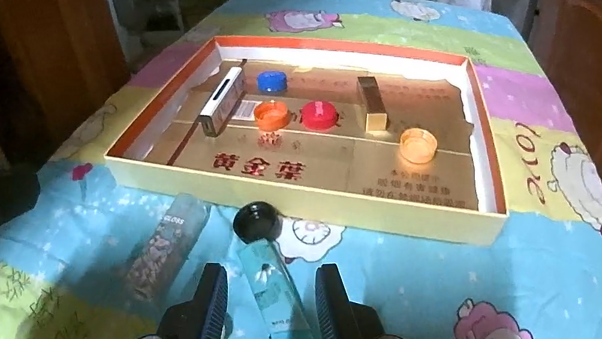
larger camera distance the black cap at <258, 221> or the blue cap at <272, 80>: The blue cap.
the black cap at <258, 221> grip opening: 3 centimeters.
